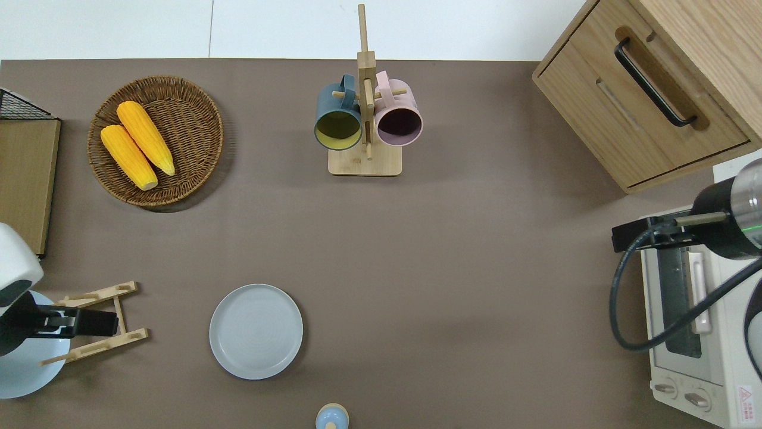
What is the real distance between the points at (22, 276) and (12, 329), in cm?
7.8
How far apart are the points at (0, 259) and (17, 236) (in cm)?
2.6
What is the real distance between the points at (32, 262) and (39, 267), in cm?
0.7
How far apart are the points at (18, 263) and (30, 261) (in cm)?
0.8
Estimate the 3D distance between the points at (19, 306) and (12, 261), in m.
0.072
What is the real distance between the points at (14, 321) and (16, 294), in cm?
5.4
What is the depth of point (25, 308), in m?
0.401
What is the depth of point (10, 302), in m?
0.359
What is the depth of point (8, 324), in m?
0.382
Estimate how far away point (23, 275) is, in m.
0.351
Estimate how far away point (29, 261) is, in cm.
35.8
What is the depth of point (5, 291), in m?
0.346
